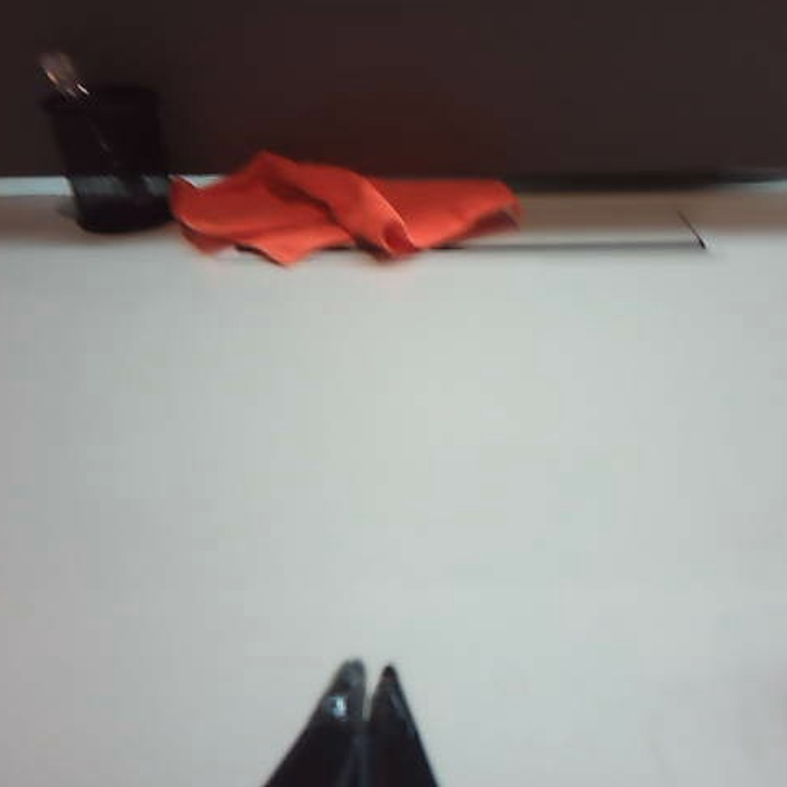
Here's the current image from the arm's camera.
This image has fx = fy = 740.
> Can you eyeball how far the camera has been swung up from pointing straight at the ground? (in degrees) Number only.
57
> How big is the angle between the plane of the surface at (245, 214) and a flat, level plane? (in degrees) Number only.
3
